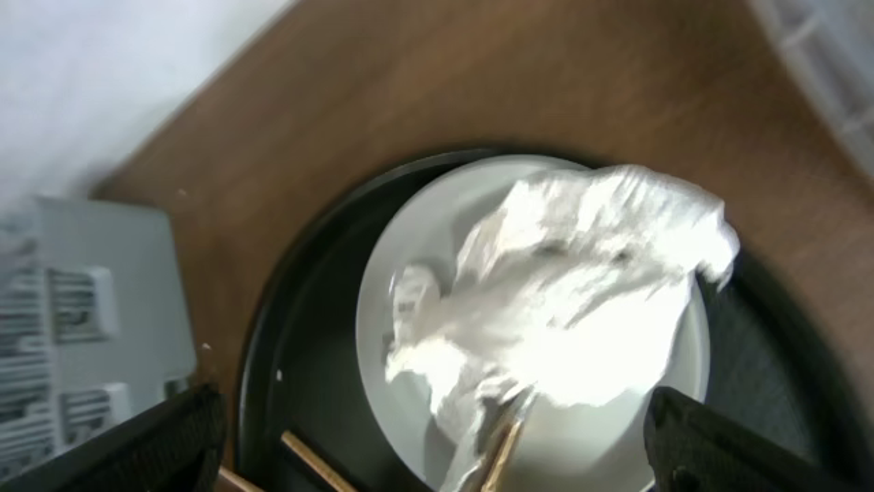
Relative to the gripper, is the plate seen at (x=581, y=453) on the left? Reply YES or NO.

NO

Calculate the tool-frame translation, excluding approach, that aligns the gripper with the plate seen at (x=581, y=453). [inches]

Shift 3.0 inches right and 4.7 inches down.

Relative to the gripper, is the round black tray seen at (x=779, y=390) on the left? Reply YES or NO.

NO

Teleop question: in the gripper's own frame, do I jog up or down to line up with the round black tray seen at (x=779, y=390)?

You'd move down.

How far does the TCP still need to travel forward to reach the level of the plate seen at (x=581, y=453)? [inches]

About 3.6 inches, forward only.

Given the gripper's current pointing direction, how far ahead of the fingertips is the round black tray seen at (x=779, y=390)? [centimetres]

7.6 centimetres from the fingertips.

